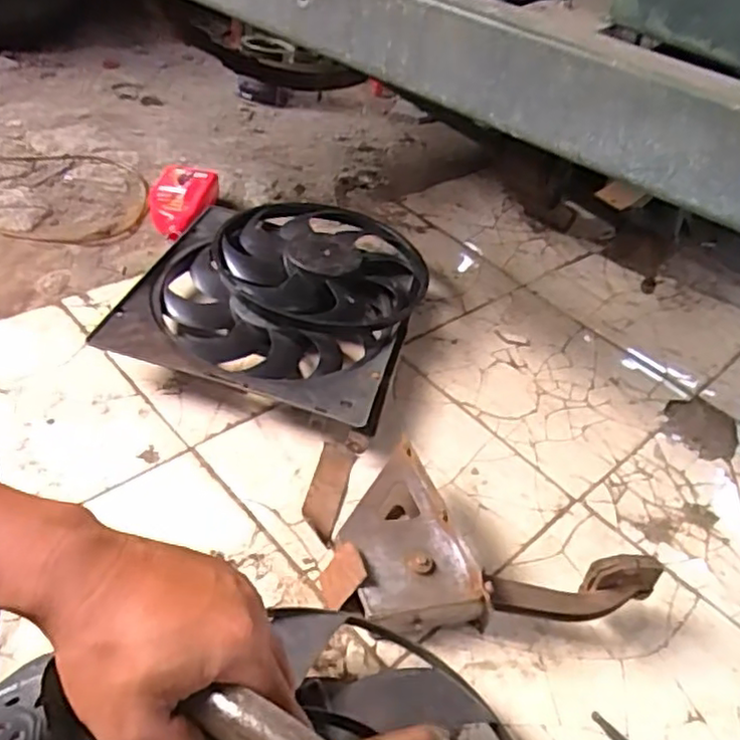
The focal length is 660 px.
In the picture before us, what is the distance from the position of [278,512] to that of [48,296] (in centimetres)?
53.3

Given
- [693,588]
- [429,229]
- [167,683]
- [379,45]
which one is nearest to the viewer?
[167,683]

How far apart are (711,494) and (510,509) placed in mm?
325

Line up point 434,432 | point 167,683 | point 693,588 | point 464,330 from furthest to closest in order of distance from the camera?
point 464,330
point 434,432
point 693,588
point 167,683

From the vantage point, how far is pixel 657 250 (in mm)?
1463

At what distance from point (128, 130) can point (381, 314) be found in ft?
2.595

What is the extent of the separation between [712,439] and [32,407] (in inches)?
41.21

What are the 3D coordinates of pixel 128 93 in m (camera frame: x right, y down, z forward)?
(-0.570, -0.653, 1.567)

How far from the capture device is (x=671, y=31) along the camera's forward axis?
60.2 cm

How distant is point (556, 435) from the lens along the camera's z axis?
105.3cm

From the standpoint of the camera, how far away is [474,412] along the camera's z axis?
1.066 m

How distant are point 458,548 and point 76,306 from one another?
701 mm

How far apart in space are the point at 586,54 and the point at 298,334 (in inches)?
23.39

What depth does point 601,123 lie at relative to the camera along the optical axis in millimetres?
600

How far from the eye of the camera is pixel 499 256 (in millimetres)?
1393

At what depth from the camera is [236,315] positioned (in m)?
1.053

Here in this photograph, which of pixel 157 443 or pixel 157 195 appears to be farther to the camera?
pixel 157 195

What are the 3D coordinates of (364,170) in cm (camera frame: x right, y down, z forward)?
(-1.3, -46.3, 154.2)

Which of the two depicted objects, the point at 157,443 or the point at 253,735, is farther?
the point at 157,443

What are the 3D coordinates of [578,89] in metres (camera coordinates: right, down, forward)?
(0.191, -0.256, 0.607)

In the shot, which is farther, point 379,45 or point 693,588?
point 693,588

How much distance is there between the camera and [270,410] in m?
0.981

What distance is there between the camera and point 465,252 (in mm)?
1388
